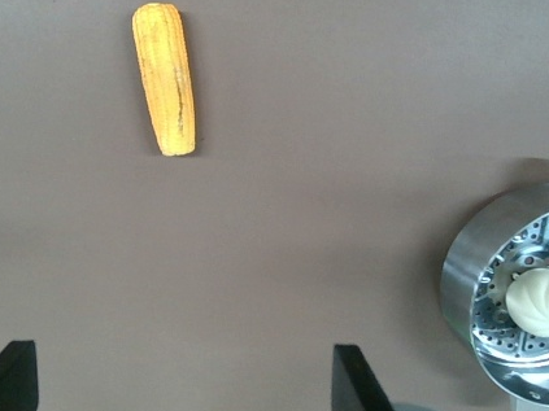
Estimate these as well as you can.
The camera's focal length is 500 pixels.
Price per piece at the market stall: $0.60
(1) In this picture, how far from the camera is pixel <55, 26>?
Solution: 49.7 cm.
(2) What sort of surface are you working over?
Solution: It's a plain, smooth, greyish surface.
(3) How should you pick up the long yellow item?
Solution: Grip gently across its narrow middle.
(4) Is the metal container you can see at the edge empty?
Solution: No, something whitish is inside.
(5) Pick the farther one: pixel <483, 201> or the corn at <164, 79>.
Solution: Pixel <483, 201>.
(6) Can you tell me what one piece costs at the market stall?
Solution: One piece costs $0.60 at the market stall.
